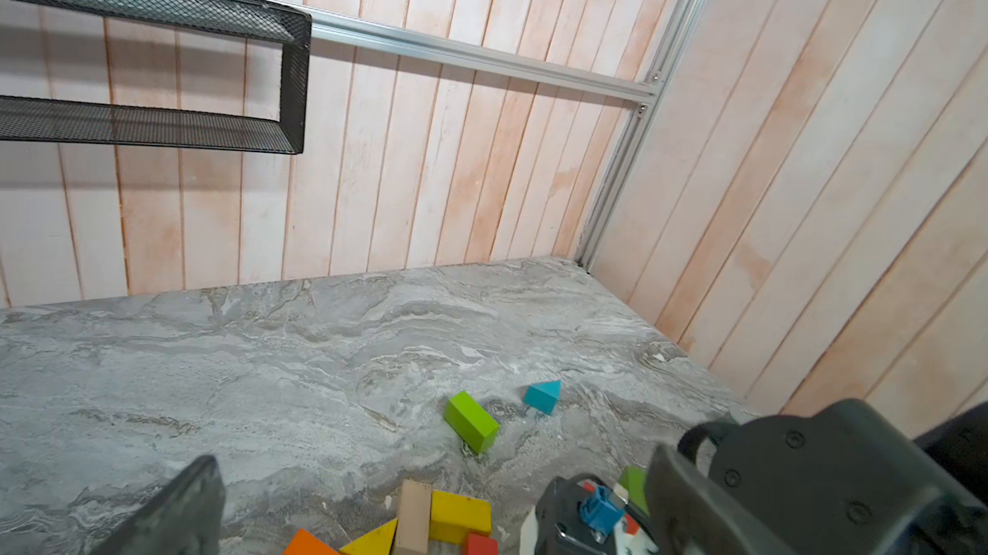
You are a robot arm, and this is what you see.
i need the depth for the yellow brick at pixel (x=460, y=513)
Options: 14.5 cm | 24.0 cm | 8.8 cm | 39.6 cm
39.6 cm
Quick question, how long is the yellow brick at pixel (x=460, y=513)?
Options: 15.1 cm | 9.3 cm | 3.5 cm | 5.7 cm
5.7 cm
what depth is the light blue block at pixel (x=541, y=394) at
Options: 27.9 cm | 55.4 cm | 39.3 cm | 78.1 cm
55.4 cm
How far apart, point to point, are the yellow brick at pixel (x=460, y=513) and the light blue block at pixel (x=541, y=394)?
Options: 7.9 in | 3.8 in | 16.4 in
7.9 in
